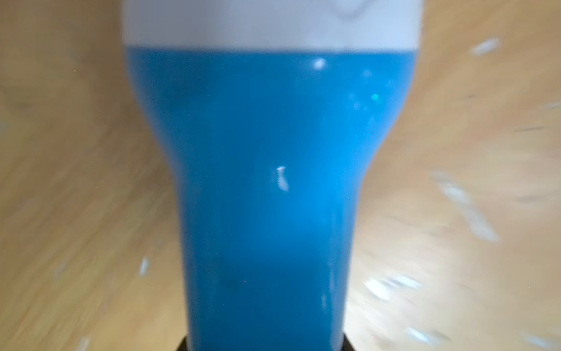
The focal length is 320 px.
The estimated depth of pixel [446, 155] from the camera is 12.2 centimetres.
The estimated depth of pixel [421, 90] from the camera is 11.8 centimetres.
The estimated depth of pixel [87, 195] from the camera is 12.5 centimetres.
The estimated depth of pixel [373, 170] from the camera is 12.3 centimetres.
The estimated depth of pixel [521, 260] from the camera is 12.9 centimetres.
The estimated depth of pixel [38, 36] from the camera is 11.4 centimetres.
